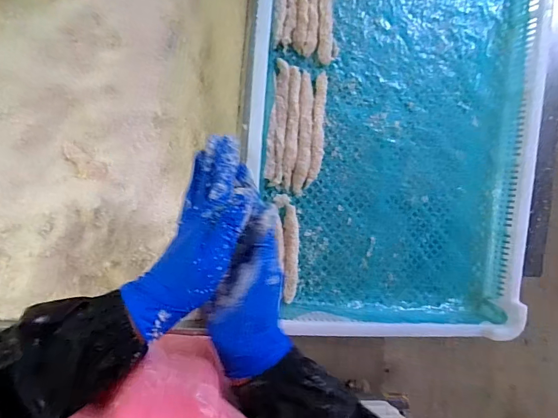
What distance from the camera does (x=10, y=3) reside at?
42.4 centimetres

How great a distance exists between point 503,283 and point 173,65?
1.821 ft

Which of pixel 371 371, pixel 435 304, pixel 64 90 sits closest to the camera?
pixel 64 90

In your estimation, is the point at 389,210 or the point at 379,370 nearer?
the point at 389,210

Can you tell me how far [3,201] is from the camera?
0.416 metres

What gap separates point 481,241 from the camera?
0.567 m

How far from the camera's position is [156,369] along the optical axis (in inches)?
11.23

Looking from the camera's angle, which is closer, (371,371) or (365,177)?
(365,177)

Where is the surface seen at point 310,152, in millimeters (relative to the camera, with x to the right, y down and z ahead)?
(39, -74, 484)

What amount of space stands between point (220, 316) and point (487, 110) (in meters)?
0.480

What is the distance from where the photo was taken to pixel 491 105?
21.77 inches

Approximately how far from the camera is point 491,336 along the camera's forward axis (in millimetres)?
524

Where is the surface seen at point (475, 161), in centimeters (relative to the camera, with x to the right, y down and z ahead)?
(28.1, -6.9, 56.0)

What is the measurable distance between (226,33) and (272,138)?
0.172m

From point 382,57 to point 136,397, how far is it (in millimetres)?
493

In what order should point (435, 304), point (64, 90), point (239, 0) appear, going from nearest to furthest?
point (64, 90), point (239, 0), point (435, 304)

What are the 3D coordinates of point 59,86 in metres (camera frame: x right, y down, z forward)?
(-0.281, -0.157, 0.442)

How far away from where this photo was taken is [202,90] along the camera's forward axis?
51.0 cm

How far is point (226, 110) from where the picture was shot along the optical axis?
0.510 m

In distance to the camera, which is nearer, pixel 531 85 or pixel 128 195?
pixel 128 195

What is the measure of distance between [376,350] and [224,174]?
1.543 meters

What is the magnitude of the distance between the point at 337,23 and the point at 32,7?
39.1 centimetres

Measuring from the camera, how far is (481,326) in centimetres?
52.8
